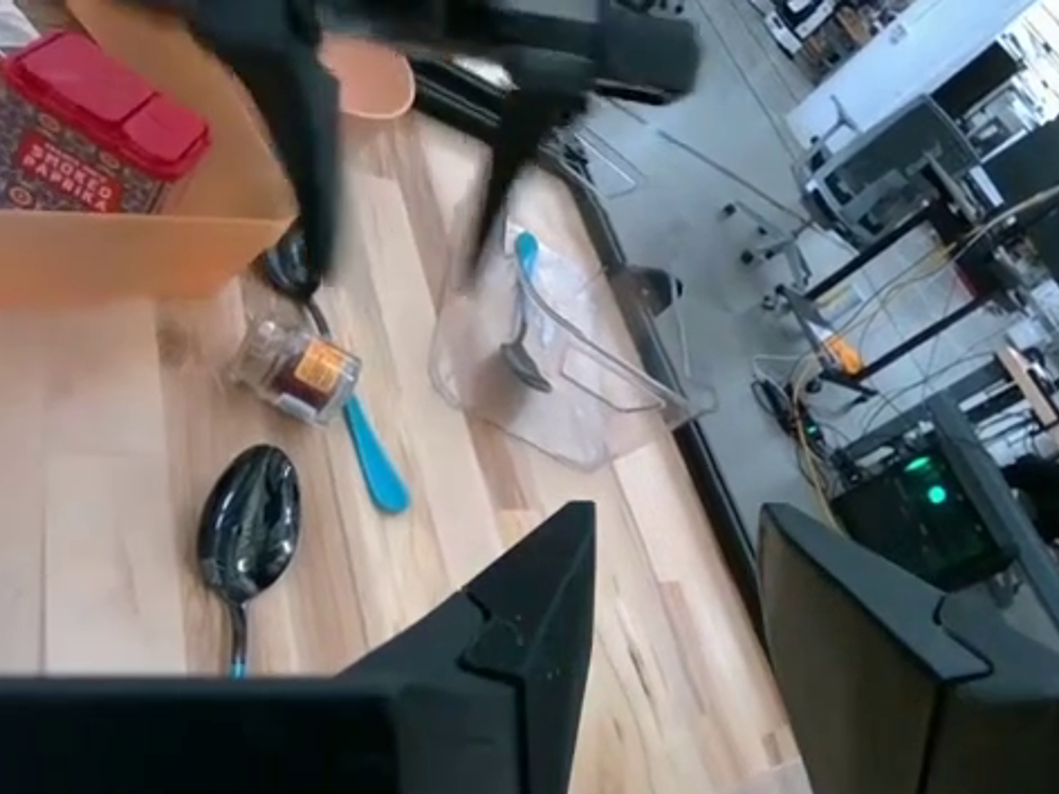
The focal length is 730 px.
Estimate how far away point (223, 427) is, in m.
0.35
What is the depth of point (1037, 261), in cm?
304.9
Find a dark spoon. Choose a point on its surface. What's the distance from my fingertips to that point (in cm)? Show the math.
Where the fingertips would meet: pixel (681, 533), depth ~ 10.9 cm
Dark spoon: pixel (247, 521), depth ~ 30.7 cm
Ahead = object depth - fingertip depth = 30.7 - 10.9 = 19.8 cm
Right of the fingertips ~ -16.4 cm
Down from the fingertips ~ 2.9 cm
Total distance = sqrt(ahead**2 + right**2 + down**2) = sqrt(19.8**2 + (-16.4)**2 + 2.9**2) = 25.9 cm
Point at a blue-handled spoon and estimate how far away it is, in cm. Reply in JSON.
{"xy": [369, 456], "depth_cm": 39.5}
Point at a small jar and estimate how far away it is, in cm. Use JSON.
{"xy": [301, 368], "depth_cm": 36.3}
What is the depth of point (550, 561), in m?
0.08
